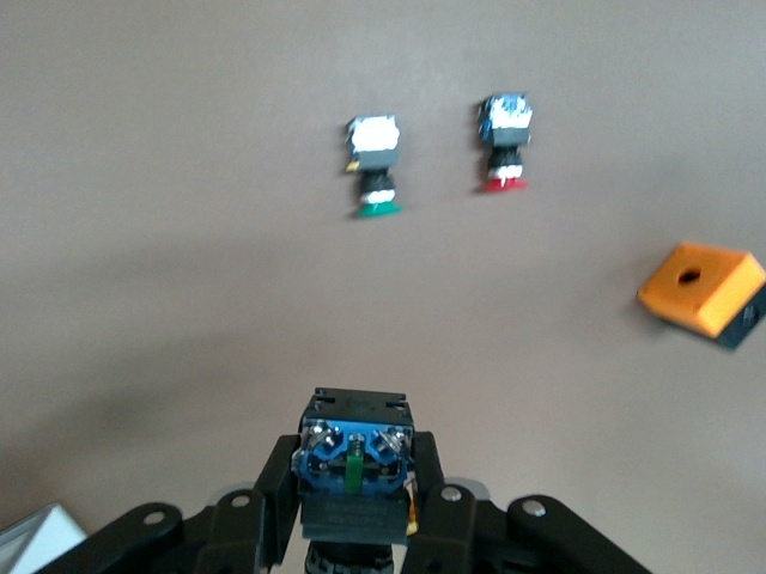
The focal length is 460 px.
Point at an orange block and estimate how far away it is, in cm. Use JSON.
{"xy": [703, 284], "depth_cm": 42.7}
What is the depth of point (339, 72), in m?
0.366
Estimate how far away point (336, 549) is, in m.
0.148
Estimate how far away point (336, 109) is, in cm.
37.2
